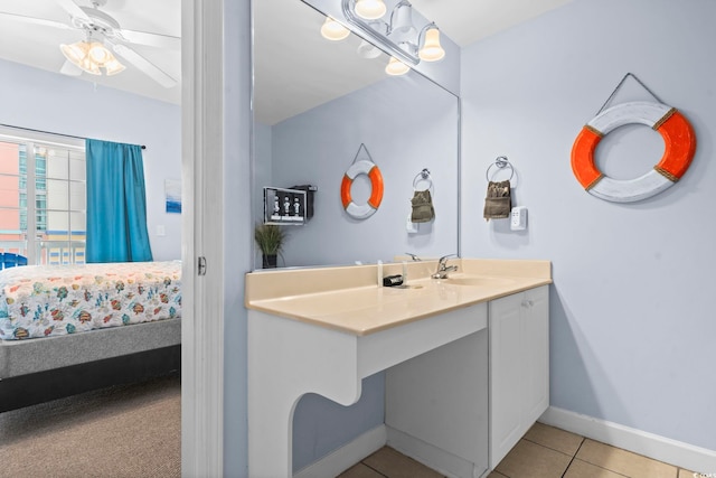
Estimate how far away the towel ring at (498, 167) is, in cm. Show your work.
Edge pixels: (485, 173), (514, 173)
Actual size ≈ 18.5 cm
Size in the image = 514 - 485 = 29 px
Focal length ≈ 360 px
Distance = focal length × actual size / size in the image = 360 × 18.5 / 29 = 229.7 cm
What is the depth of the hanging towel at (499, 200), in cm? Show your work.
Edge pixels: (497, 181), (497, 219)
Actual size ≈ 23.1 cm
Size in the image = 219 - 181 = 38 px
Distance = focal length × actual size / size in the image = 360 × 23.1 / 38 = 218.8 cm
